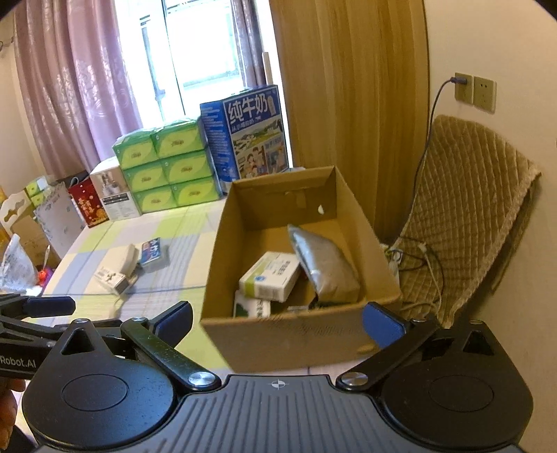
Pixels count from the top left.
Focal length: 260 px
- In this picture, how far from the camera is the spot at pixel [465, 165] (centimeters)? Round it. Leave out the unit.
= 54
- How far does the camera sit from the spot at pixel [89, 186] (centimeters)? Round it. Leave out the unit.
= 65
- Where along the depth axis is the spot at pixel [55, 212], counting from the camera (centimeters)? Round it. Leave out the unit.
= 106
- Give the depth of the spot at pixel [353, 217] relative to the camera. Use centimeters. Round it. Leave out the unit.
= 41
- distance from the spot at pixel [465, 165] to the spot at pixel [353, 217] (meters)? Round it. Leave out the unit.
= 0.43
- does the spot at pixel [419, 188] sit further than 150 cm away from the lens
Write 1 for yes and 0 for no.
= 0
